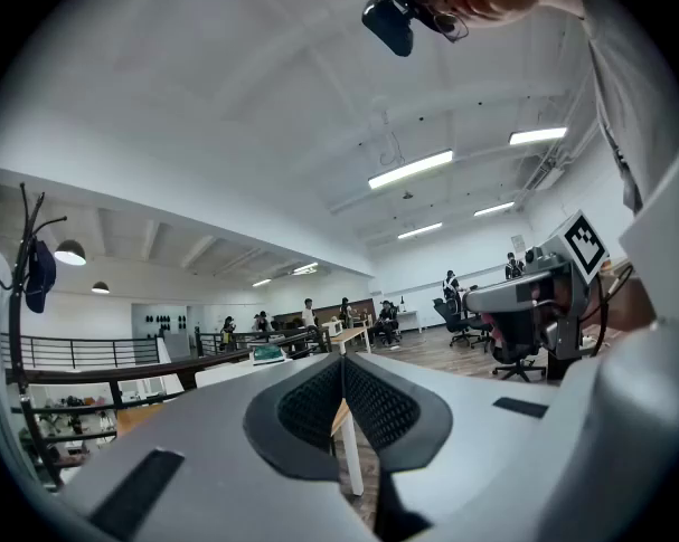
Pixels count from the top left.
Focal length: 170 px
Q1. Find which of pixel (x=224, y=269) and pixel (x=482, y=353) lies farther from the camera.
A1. pixel (x=224, y=269)

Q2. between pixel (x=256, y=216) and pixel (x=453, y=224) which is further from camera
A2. pixel (x=453, y=224)

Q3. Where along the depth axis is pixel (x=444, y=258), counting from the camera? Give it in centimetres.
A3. 475

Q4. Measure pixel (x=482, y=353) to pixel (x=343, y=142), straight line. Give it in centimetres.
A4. 412

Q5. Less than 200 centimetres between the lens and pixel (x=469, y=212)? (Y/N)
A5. N

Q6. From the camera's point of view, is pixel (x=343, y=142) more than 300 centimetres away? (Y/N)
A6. N

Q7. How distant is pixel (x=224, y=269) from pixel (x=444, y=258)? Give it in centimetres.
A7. 717

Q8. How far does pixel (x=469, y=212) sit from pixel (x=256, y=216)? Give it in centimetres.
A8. 562

